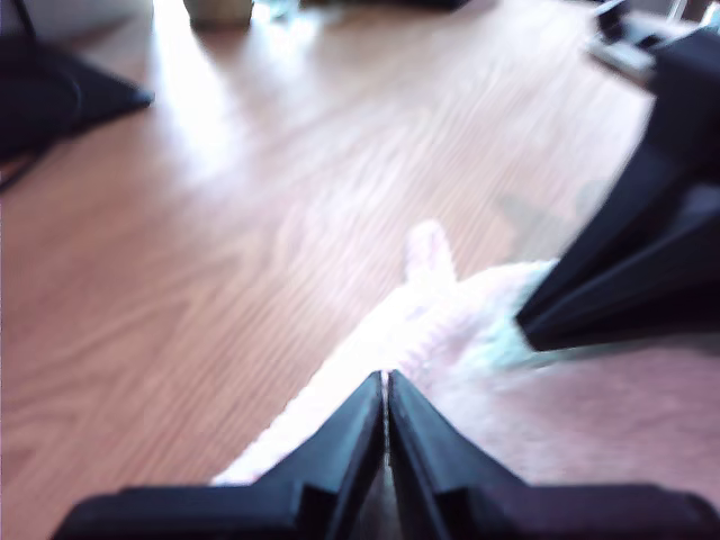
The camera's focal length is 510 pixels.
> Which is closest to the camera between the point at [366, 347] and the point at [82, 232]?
The point at [366, 347].
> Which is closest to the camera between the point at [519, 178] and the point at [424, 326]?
The point at [424, 326].
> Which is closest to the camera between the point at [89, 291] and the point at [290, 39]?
The point at [89, 291].
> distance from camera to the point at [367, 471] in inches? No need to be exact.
Approx. 4 in.
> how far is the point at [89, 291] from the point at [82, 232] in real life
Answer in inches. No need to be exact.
Approx. 2 in.
